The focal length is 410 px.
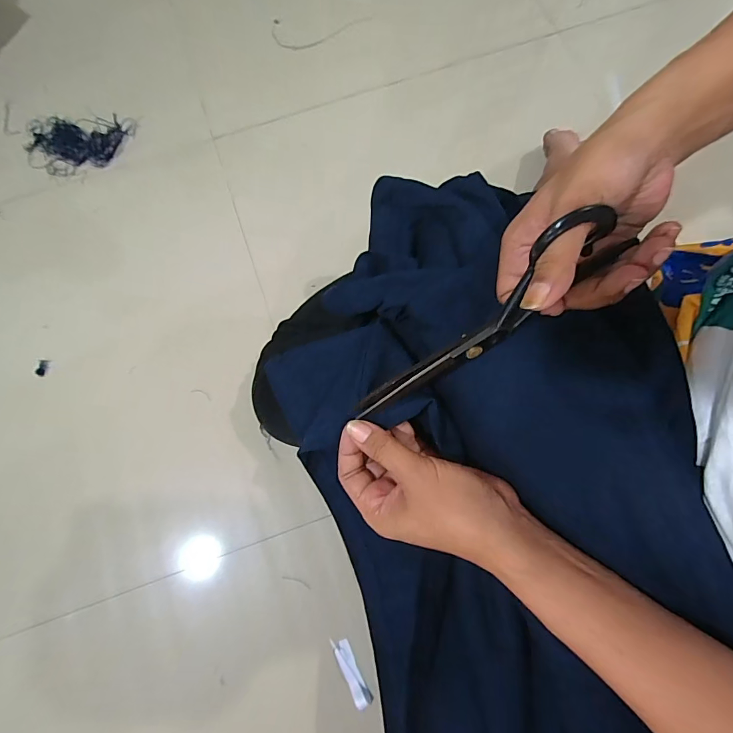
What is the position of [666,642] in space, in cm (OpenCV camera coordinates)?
(18.8, 17.2, 25.6)

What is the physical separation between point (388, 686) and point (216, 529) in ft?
0.876

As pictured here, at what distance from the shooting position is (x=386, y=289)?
372mm

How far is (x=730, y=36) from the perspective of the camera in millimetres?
259

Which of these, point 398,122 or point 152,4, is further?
point 152,4

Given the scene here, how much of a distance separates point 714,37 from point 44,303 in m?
0.761

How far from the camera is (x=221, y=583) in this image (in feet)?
1.620

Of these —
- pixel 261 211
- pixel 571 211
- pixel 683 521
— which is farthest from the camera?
pixel 261 211

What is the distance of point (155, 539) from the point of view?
1.680 feet

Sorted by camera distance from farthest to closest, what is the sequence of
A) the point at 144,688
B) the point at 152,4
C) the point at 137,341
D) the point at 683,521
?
1. the point at 152,4
2. the point at 137,341
3. the point at 144,688
4. the point at 683,521

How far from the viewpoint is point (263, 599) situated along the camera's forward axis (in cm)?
48.9

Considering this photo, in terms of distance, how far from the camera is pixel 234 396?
552 millimetres

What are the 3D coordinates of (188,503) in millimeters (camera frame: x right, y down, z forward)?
(-226, 174, 521)

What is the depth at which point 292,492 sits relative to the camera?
1.708 ft

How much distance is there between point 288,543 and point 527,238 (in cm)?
43.4

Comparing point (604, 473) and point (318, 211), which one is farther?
point (318, 211)

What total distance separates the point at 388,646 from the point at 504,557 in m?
0.184

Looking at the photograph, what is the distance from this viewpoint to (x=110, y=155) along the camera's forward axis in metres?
0.632

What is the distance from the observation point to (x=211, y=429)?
53.9 centimetres

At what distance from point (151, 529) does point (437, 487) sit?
412 mm

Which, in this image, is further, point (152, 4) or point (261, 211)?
point (152, 4)

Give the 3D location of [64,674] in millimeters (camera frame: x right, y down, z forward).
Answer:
(-346, 352, 468)

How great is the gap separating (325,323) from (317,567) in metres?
0.298
